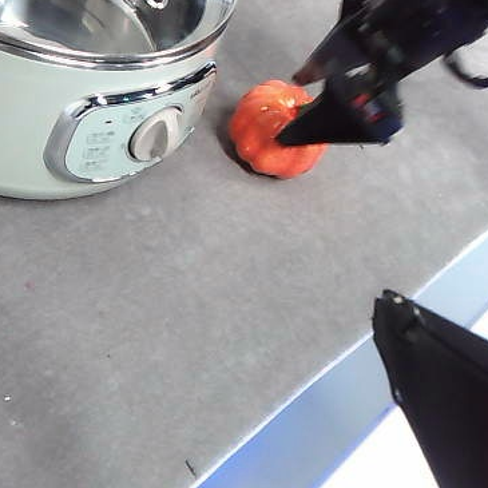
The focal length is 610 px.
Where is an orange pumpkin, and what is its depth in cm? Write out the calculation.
Location: (272, 103)
Opposite edges: (258, 86), (296, 176)
Span in the image = √((296 − 258)² + (176 − 86)²) = 98 px
Actual span ≈ 7.9 cm
Depth = focal length × actual span / span in the image = 610 × 7.9 / 98 = 49.2 cm
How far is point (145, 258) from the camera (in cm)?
41.6
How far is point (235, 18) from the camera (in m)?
0.630
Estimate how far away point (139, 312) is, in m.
0.390
